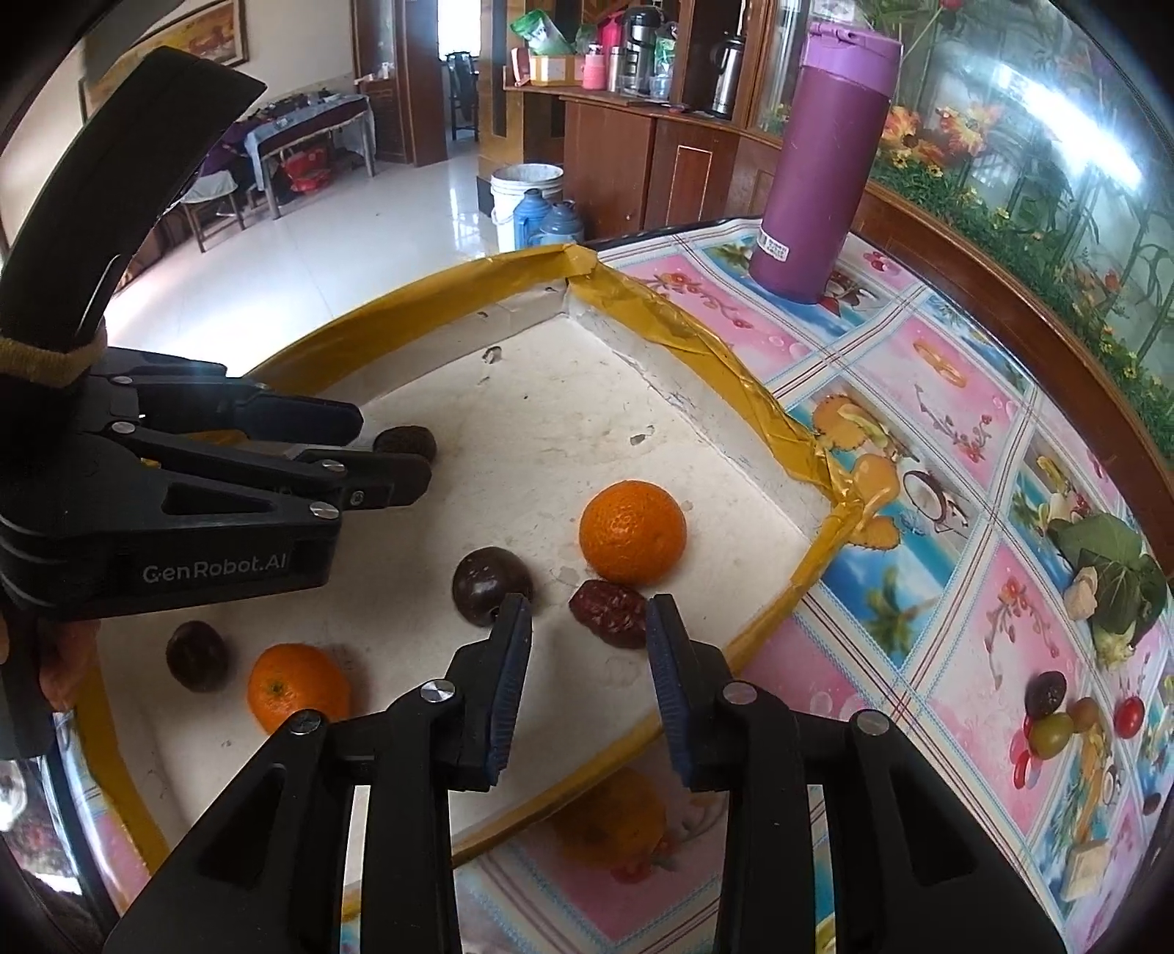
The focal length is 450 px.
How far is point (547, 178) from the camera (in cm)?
145.6
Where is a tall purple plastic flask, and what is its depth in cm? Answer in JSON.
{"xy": [833, 147], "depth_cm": 18.7}
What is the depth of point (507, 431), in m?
0.193
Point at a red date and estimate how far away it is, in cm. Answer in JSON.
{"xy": [605, 607], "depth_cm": 13.9}
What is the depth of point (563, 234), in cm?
129.8
